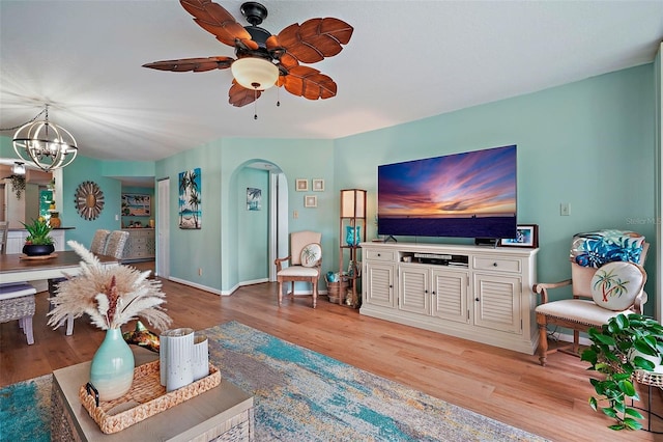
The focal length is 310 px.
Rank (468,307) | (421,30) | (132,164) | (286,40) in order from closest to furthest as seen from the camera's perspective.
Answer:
(286,40), (421,30), (468,307), (132,164)

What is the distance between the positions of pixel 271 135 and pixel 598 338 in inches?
166

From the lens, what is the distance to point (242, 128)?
14.1 ft

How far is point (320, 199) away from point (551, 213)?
291 cm

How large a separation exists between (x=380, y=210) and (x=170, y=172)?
437 centimetres

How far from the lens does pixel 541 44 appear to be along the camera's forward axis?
7.35ft

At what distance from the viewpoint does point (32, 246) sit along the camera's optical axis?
3.19 metres

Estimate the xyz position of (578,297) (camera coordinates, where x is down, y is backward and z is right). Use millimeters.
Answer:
(657, -2689, 2131)

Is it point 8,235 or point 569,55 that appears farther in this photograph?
point 8,235

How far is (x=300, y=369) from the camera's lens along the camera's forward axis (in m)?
2.37

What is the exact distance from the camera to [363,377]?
2258 mm

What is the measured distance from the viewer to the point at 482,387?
215 centimetres

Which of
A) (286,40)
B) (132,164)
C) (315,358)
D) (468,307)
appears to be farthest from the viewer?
(132,164)

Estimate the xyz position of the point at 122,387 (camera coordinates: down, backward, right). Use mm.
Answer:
(646, -1211, -811)

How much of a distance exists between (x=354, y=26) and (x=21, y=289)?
3.58 m

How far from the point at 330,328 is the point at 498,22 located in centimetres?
295

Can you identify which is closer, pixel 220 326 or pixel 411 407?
pixel 411 407

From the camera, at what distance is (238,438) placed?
118cm

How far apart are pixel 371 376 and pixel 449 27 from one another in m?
2.45

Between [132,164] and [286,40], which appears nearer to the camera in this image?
[286,40]

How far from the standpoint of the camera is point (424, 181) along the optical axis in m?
3.55

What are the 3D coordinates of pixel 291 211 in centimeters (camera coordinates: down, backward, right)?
(-15, -488, -62)

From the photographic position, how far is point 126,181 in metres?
7.59
